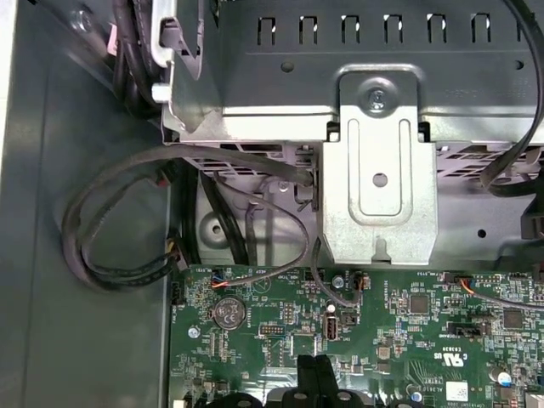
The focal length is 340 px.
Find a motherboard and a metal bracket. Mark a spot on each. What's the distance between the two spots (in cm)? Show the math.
Motherboard: at (435, 346), depth ≈ 21.6 cm
Metal bracket: at (378, 170), depth ≈ 13.9 cm
Difference across the image ≈ 12.2 cm
Depth difference = 21.6 − 13.9 = 7.7 cm
Straight-line distance = √(difference across the image² + depth difference²) = √(12.2² + 7.7²) = 14.4 cm
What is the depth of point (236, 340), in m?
0.219
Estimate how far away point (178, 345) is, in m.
0.220
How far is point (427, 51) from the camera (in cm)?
14.1
